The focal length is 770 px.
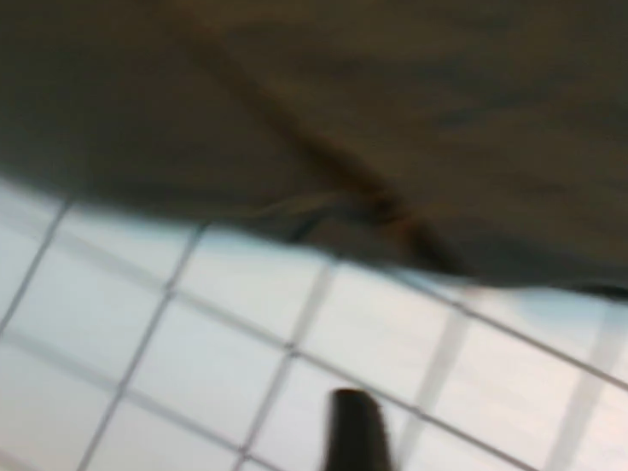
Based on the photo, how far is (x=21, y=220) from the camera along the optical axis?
0.272 m

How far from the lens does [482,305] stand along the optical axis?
0.276 meters

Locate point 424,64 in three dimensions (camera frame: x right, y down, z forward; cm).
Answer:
(4.0, -6.2, 28.8)

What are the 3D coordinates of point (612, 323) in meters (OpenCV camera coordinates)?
(0.102, 0.031, 0.278)

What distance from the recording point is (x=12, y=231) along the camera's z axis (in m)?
0.271

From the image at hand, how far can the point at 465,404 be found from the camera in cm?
27.1

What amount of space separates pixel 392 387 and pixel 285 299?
4.8cm

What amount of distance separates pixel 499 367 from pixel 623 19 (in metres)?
0.135

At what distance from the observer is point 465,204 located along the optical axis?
11.02 inches

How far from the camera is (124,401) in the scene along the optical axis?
0.264 metres

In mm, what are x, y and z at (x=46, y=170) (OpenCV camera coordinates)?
(-97, -24, 275)

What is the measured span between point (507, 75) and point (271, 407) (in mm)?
146

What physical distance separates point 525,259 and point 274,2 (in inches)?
5.12

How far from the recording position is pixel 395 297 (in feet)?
0.902

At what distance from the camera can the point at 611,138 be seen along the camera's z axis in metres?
0.287

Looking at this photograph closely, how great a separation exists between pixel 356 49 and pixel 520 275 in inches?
3.93

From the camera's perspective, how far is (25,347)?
26.5cm

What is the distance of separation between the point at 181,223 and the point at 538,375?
0.135 meters
